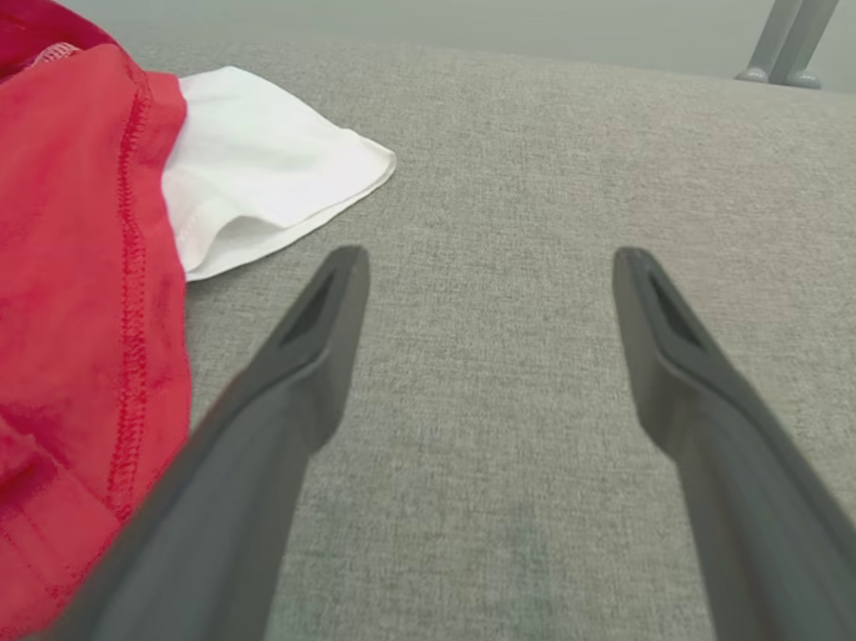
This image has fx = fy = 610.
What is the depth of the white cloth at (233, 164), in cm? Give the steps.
Real size ≈ 7.0 cm
Opposite edges: (163, 188), (341, 129)
Apparent size = √((341 − 163)² + (188 − 129)²) = 188 px
Distance = focal length × real size ÷ apparent size = 610 × 7.0 ÷ 188 = 22.7 cm
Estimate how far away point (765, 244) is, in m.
0.23
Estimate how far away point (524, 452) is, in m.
0.16
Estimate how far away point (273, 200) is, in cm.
21.5
